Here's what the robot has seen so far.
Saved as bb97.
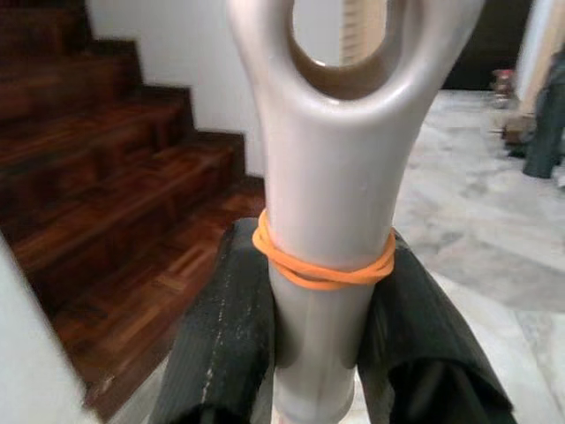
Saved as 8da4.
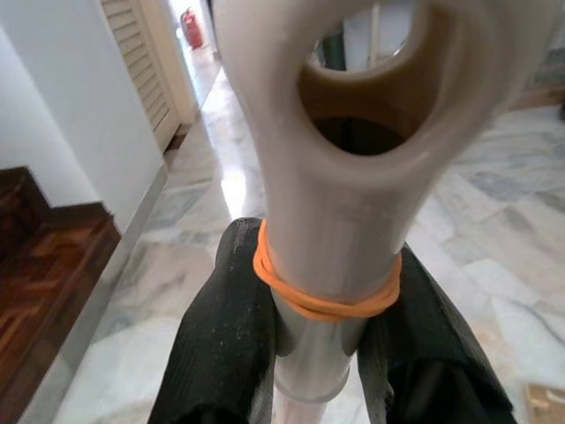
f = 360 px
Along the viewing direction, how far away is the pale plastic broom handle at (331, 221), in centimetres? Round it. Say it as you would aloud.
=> Six centimetres.
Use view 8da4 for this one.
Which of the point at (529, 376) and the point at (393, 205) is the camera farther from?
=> The point at (529, 376).
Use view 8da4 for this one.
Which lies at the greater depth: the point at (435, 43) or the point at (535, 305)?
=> The point at (535, 305).
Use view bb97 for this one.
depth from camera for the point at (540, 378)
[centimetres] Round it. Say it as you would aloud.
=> Ninety centimetres.
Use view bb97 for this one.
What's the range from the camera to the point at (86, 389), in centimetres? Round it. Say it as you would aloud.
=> Seventy-four centimetres.
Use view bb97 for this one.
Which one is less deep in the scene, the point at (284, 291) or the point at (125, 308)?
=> The point at (284, 291).
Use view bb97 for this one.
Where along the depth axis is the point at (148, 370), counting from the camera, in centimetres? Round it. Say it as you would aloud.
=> Eighty-four centimetres.
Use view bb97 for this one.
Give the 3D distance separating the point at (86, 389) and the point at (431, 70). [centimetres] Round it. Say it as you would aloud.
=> Eighty-nine centimetres.
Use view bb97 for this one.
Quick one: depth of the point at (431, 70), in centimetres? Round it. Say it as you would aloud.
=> Eight centimetres.
